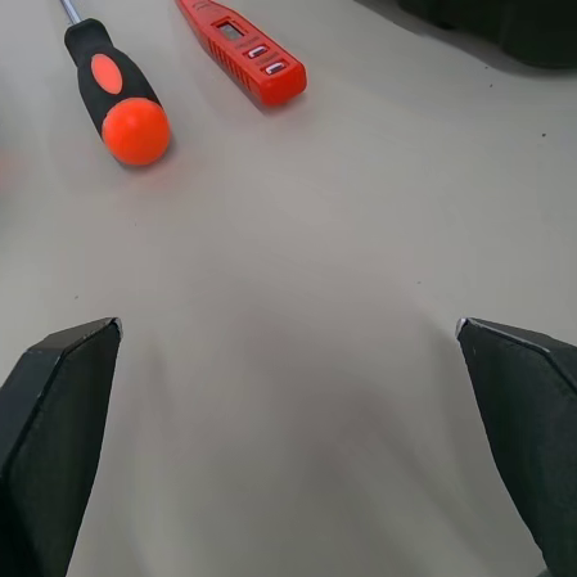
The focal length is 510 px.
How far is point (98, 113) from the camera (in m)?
0.16
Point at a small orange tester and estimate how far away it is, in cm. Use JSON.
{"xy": [270, 73], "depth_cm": 16.3}
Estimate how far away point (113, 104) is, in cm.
16.1
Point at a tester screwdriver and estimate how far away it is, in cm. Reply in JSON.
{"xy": [130, 121], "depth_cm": 15.7}
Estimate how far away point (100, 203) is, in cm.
16.7
